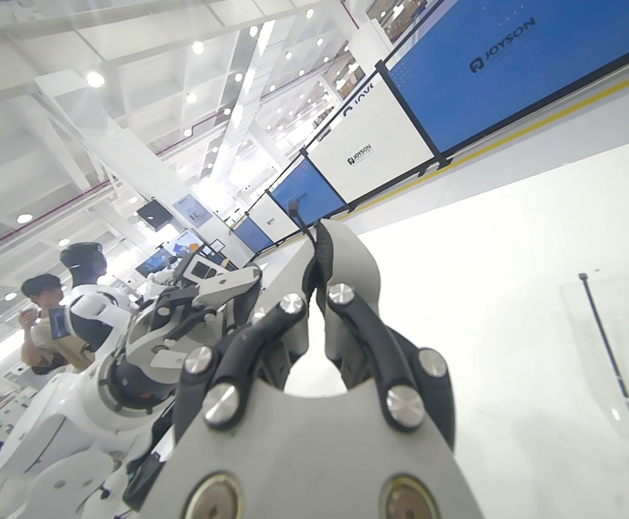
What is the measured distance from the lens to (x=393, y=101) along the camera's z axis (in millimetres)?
2079

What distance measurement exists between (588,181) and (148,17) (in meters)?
7.206

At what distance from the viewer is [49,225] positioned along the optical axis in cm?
602.5

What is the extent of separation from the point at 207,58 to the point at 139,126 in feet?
7.929

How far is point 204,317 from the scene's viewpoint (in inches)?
8.41

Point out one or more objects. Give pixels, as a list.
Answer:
- zip tie (294, 208)

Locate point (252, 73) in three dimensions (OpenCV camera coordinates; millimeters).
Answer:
(-1758, -5372, 6518)

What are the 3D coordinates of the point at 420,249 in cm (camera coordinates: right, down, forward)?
(20.4, -2.0, 44.6)

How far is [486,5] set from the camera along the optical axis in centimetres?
142.4

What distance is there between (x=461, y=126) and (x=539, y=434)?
2.484m

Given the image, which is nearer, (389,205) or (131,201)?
(389,205)

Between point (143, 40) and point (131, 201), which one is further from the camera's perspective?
point (131, 201)

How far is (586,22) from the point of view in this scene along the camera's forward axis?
1.288 m

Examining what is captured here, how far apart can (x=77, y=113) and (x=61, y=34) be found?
1.263 m

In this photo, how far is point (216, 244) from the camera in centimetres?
519.6

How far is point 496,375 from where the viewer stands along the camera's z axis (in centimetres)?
22.3

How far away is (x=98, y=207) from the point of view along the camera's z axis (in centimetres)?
639.1

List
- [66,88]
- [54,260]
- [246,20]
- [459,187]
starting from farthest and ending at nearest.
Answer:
[54,260], [246,20], [66,88], [459,187]
